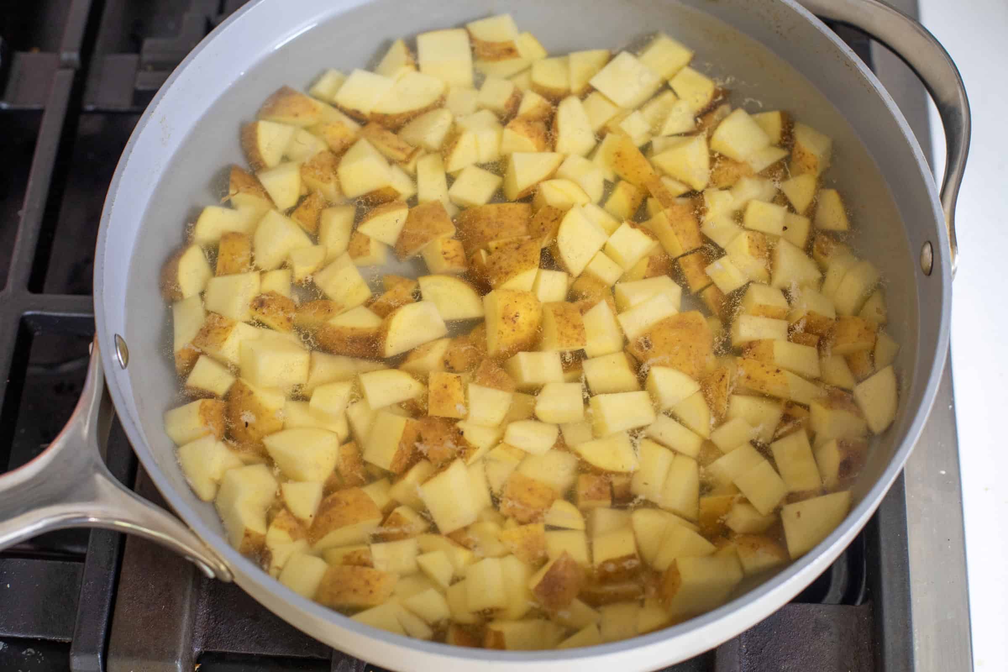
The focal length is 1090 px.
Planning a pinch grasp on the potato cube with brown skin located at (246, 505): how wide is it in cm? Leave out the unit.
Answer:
1.9
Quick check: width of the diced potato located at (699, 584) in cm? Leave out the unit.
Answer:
1.9
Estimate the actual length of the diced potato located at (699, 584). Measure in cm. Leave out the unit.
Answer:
2.8
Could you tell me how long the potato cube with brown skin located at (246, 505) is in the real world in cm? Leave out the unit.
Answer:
3.1
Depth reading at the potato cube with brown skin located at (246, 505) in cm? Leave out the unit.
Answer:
38.0
